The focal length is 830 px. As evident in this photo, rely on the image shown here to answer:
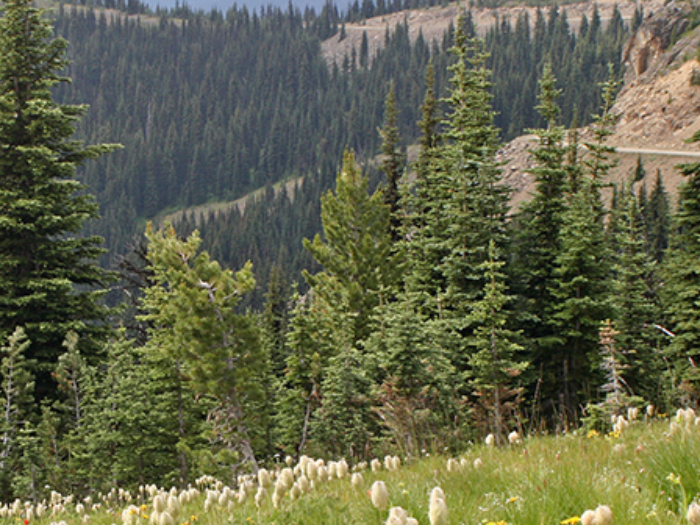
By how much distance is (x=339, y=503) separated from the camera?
5.68 metres

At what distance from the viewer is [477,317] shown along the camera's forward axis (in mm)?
25898

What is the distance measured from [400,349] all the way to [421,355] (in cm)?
55

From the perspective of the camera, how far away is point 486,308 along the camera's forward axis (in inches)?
1028

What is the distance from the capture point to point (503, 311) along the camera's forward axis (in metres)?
26.7

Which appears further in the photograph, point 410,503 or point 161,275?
point 161,275

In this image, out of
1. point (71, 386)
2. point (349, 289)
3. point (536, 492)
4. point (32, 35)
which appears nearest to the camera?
point (536, 492)

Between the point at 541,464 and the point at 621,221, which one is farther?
the point at 621,221

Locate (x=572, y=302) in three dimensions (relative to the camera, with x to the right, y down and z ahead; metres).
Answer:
(7.83, 1.42, 28.86)

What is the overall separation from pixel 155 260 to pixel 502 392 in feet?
41.3

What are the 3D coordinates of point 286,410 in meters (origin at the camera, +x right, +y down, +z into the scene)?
(-2.44, 5.74, 31.87)

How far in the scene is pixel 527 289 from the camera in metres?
31.8

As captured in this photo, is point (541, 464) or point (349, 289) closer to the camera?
point (541, 464)

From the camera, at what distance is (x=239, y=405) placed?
2715 cm

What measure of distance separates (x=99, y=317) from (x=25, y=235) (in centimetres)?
399

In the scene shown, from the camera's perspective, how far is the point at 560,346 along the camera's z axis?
3081 centimetres

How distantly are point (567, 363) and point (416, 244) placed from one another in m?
7.62

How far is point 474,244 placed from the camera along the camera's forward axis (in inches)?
1199

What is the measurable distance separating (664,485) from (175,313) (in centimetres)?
2381

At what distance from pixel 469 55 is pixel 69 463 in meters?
26.4

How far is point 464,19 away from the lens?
42017 mm

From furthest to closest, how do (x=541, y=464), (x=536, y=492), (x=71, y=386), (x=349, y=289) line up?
(x=349, y=289) > (x=71, y=386) > (x=541, y=464) > (x=536, y=492)

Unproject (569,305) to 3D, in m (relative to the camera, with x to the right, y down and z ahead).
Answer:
(7.84, 1.55, 29.29)
